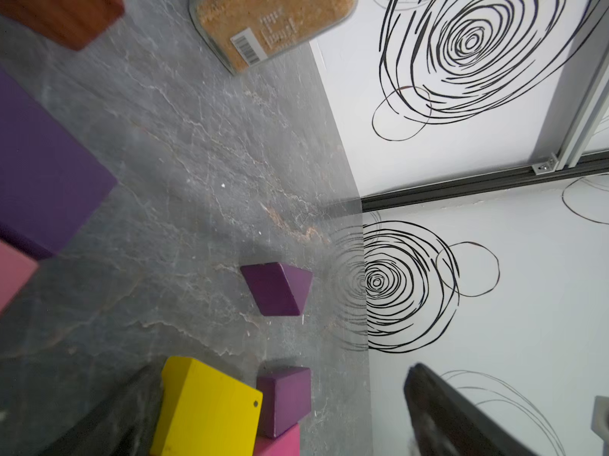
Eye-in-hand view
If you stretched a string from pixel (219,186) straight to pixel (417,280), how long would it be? about 0.578 m
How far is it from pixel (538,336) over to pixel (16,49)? about 0.700 m
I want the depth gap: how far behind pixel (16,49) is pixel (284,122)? about 0.192 m
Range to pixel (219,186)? about 0.150 m
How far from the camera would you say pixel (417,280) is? about 0.618 m
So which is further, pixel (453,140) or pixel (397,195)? pixel (397,195)
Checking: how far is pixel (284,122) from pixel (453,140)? about 0.504 m
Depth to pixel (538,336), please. about 0.497 m
